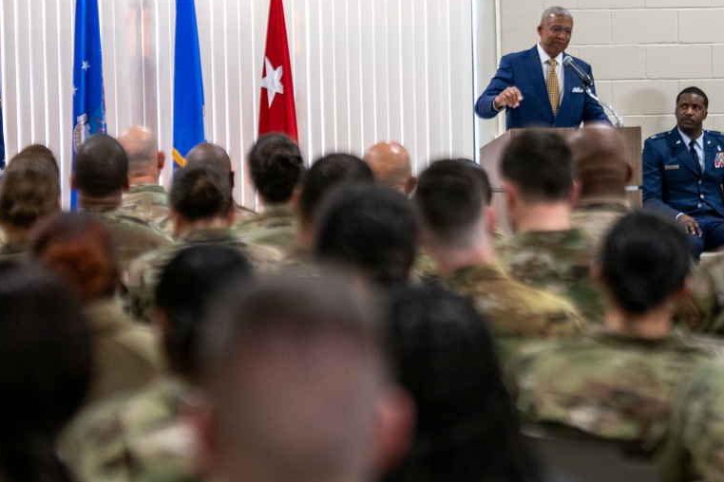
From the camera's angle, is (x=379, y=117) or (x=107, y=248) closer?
(x=107, y=248)

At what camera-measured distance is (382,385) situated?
184 centimetres

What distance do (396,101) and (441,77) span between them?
34 cm

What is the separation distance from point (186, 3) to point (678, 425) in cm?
1081

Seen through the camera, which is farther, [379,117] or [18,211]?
[379,117]

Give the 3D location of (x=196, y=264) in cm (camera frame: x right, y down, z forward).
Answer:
(-26, 4, 344)

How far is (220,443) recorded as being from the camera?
162cm

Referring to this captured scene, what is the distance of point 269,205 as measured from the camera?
7.21m

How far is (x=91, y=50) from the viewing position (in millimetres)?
13610

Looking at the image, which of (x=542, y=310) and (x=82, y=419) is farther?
(x=542, y=310)

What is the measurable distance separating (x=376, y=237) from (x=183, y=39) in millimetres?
9952

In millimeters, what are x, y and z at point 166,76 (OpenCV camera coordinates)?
(-1286, -1086, 14573)

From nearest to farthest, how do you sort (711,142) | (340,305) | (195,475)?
(340,305), (195,475), (711,142)

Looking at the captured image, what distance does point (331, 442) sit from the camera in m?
1.57

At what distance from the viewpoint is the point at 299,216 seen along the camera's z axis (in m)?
5.86

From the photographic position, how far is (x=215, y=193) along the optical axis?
241 inches

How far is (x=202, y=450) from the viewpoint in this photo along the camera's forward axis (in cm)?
166

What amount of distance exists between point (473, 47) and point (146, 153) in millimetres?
5868

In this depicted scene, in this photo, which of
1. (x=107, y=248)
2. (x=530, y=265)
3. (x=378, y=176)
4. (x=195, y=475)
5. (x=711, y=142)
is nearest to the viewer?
(x=195, y=475)

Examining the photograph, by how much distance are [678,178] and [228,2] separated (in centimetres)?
324

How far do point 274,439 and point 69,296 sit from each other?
74 cm

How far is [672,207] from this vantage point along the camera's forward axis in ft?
44.6

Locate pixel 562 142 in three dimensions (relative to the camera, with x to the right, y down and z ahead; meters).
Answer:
(0.54, -0.26, 5.97)
